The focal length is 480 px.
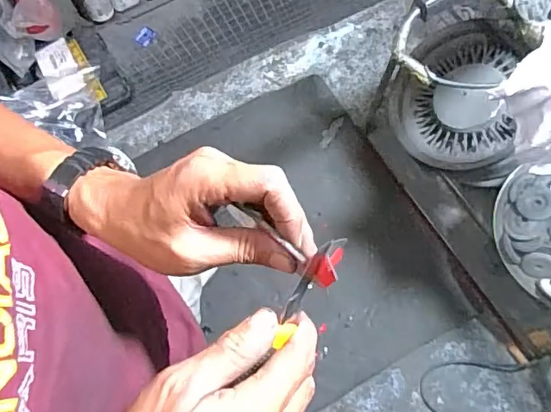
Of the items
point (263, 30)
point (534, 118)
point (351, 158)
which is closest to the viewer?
point (534, 118)

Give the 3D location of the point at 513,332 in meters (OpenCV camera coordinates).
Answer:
(0.558, 0.287, 1.210)

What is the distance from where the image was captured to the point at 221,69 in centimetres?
144.8

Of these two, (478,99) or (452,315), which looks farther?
(452,315)

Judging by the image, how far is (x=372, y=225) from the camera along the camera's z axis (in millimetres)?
1317

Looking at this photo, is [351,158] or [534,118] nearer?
[534,118]

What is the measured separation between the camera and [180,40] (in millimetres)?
1459

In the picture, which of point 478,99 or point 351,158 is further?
point 351,158

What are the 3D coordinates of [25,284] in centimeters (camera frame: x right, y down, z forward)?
(-15.0, 4.5, 29.3)

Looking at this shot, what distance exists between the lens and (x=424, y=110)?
3.871 ft

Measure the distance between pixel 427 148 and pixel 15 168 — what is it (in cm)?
99.6

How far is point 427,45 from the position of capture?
1.162 metres

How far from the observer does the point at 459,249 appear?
50.02 inches

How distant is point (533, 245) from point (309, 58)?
2.625 ft

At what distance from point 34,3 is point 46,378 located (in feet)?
3.708

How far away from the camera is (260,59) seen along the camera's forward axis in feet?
4.744

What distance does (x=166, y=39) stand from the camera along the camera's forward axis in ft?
4.800

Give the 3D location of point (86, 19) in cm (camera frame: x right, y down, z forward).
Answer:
(-56.9, -56.8, 138.0)

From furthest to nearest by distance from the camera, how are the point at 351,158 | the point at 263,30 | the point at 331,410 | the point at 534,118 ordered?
the point at 263,30 > the point at 351,158 > the point at 331,410 > the point at 534,118

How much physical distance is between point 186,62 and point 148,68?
4.65 inches

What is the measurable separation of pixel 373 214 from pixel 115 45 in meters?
0.930

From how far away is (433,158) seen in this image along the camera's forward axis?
3.648 feet

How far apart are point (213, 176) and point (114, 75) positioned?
46.70 inches
